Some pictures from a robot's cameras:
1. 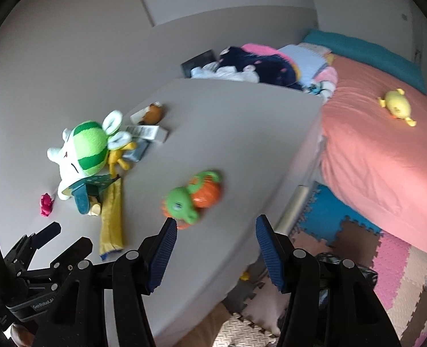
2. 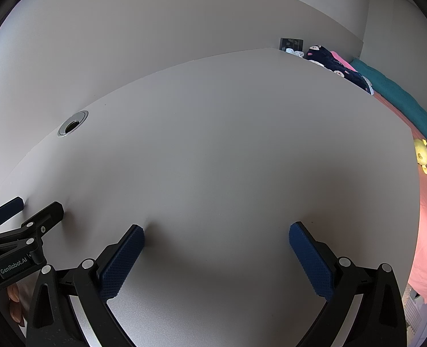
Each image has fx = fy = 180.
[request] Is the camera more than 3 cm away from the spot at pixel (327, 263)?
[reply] Yes
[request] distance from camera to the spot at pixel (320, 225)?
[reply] 11.0 cm
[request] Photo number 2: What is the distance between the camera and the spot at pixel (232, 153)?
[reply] 15.3 cm
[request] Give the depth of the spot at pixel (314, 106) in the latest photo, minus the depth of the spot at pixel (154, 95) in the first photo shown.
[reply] -28.0 cm
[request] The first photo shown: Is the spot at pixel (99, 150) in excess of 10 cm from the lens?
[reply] Yes
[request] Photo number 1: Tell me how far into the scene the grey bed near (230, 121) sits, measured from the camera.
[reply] 29.2 cm
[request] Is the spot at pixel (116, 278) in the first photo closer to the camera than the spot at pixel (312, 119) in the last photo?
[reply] Yes
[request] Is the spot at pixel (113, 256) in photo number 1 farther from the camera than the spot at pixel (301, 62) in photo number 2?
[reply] No
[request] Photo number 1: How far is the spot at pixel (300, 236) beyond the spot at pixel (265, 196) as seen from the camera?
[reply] 58.8 cm
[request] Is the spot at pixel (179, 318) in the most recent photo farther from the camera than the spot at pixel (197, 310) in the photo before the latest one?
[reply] No
